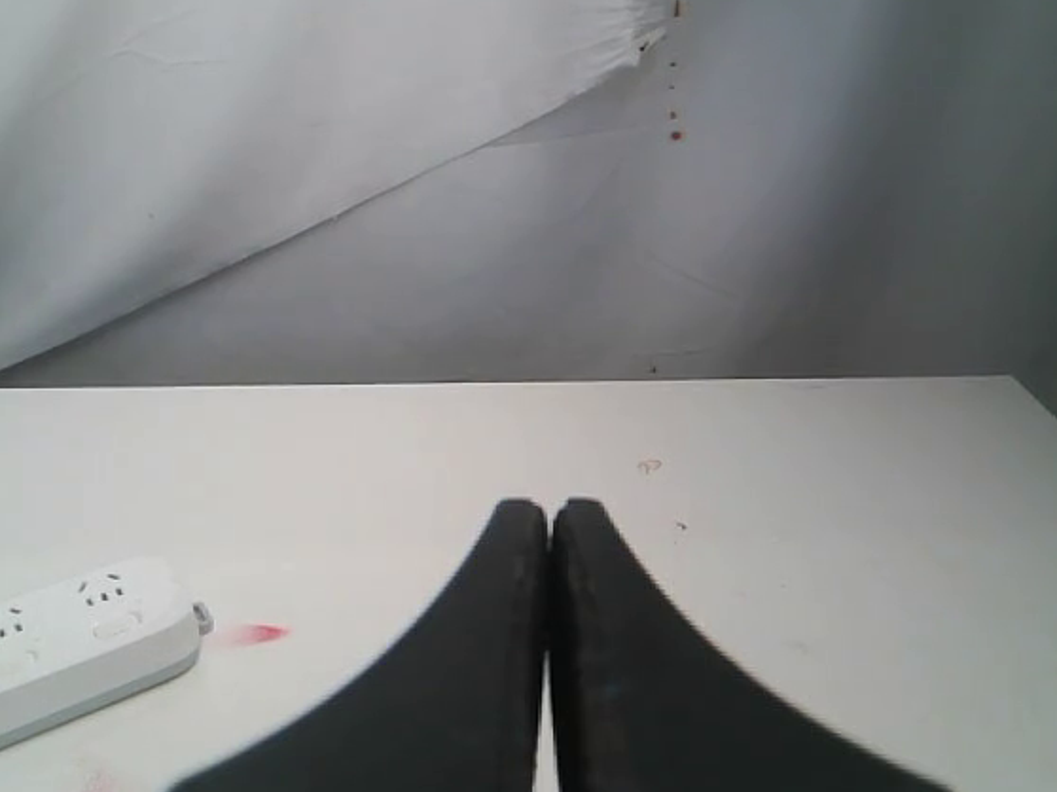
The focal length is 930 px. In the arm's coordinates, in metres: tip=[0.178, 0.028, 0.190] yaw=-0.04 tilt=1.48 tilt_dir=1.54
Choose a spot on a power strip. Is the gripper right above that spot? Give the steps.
Power strip: pixel (38, 658)
Spot straight below the gripper: below the picture
Gap right in the picture: about -0.218 m
Gap up in the picture: about 0.213 m
Picture right, in the arm's axes = (cos(yaw), sin(yaw)) = (cos(-0.04), sin(-0.04)) = (0.999, -0.040)
Picture up, in the arm's axes = (-sin(yaw), cos(yaw)) = (0.040, 0.999)
Move = gap right * picture right + gap up * picture up = -0.218 * (0.999, -0.040) + 0.213 * (0.040, 0.999) = (-0.209, 0.222) m
Goal = tip + move = (0.178, 0.028) + (-0.209, 0.222) = (-0.031, 0.250) m
Distance to move = sqrt((-0.209)^2 + 0.222^2) = 0.305 m
Lined up (within 0.02 m)? 0.305 >= 0.02, so no
